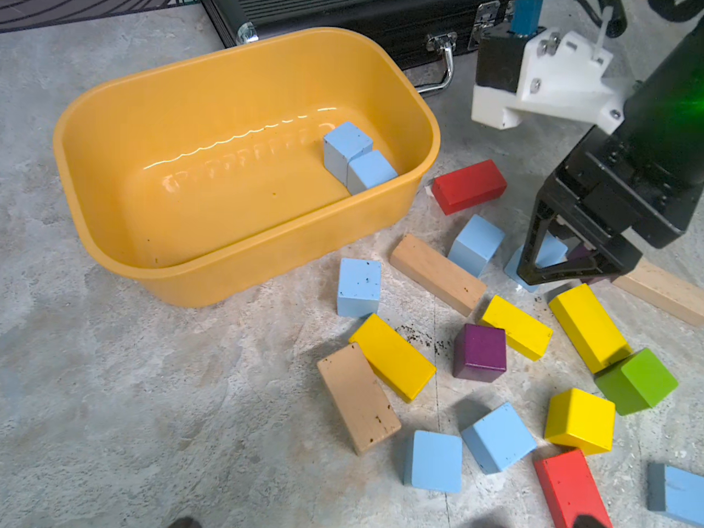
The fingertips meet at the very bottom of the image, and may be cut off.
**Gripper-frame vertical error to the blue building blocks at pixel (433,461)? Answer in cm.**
8.0 cm down.

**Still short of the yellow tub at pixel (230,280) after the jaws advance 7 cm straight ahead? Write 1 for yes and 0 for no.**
1

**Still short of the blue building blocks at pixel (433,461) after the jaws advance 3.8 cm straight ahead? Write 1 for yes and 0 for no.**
1

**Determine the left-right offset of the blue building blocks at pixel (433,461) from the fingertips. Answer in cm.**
2.9 cm right.

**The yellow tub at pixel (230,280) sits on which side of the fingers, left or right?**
Left.

